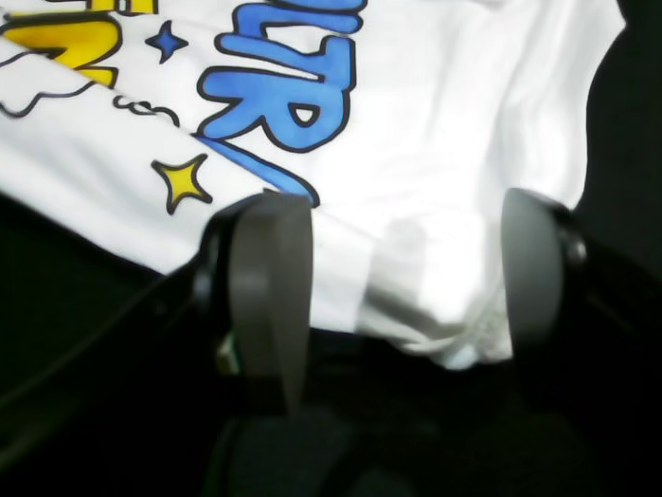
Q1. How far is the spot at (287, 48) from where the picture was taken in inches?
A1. 11.0

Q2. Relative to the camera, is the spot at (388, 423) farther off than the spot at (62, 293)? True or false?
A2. false

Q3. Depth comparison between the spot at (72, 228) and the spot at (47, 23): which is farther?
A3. spot at (47, 23)

